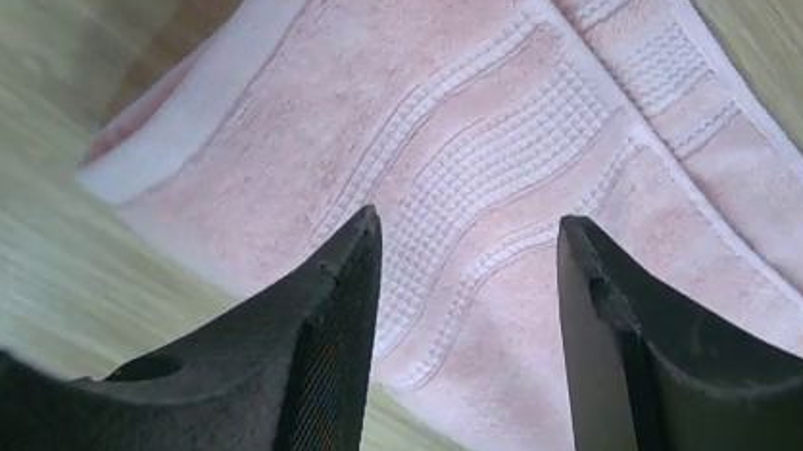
How far do the fingertips need to slide left or right to match up with the towel at x=444, y=58? Use cm. Use a full sentence. -> The side-to-side move that centers the gripper on the towel at x=444, y=58 is 1.1 centimeters to the left.
Is the towel at x=444, y=58 still farther away than 20 centimeters along the line the tool tip is pointing? True or false? -> False.
